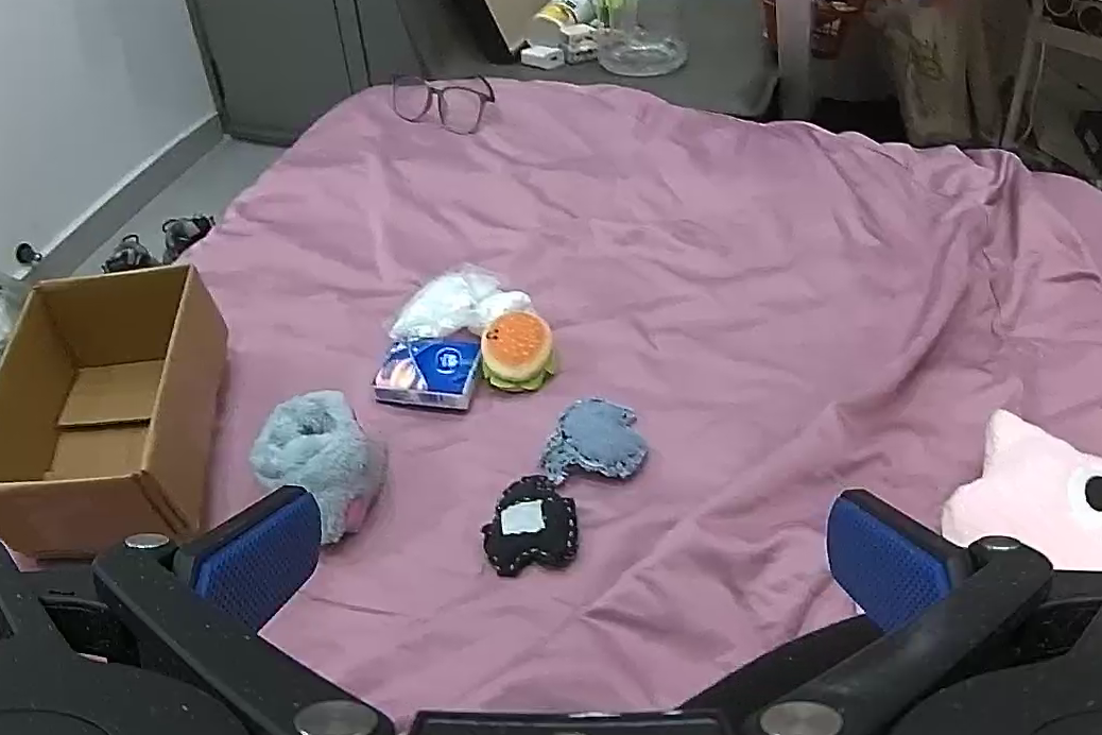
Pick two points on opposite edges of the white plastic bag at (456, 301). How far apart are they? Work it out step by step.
True size ≈ 9.3 cm
Endpoints: (404, 307), (524, 294)
Apparent size = √((524 - 404)² + (307 - 294)²) = 121 px
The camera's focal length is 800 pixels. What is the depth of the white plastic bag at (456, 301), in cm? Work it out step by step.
Depth = focal length · true size / apparent size = 800 · 9.3 / 121 = 61.5 cm
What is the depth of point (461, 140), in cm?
82.1
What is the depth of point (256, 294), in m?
0.671
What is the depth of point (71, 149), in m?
1.467
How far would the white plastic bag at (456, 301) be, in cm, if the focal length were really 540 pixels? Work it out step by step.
Depth = focal length · true size / apparent size = 540 · 9.3 / 121 = 41.5 cm
